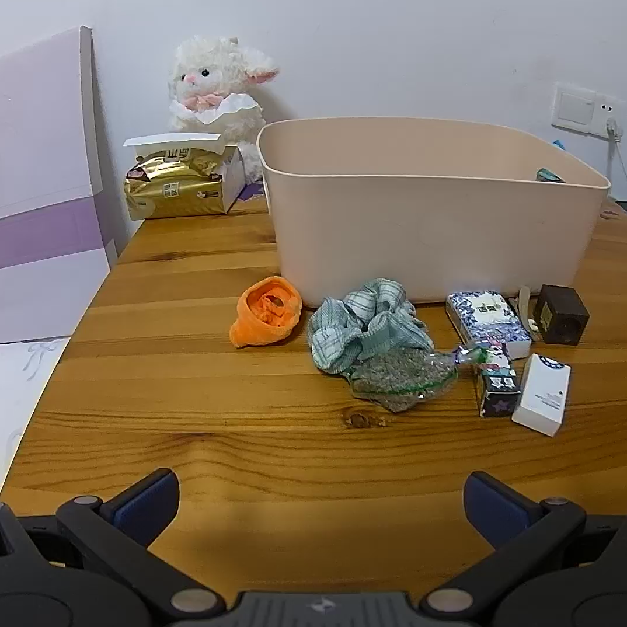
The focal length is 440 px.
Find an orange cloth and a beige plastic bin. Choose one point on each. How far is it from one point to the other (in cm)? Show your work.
Orange cloth: at (271, 305), depth: about 33.6 cm
Beige plastic bin: at (440, 208), depth: about 27.8 cm
Offset across the image: about 13.5 cm
Depth offset = 33.6 - 27.8 = 5.8 cm
Straight-line distance = sqrt(offset across the image^2 + depth offset^2) = sqrt(13.5^2 + 5.8^2) = 14.7 cm
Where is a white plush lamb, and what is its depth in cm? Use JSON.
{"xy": [213, 71], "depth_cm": 47.9}
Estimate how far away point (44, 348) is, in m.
0.71
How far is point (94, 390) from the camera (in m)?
0.29
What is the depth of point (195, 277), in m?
0.40
